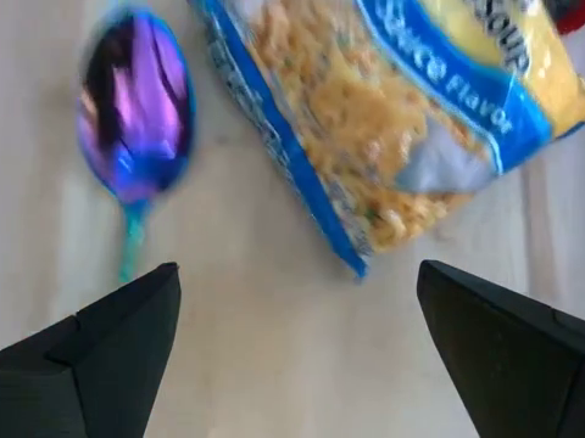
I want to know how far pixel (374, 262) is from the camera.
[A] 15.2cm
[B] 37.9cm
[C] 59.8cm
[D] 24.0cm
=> [A] 15.2cm
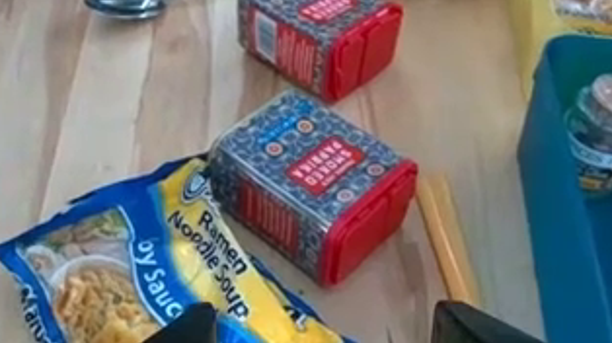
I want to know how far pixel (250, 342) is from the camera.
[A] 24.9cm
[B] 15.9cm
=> [A] 24.9cm
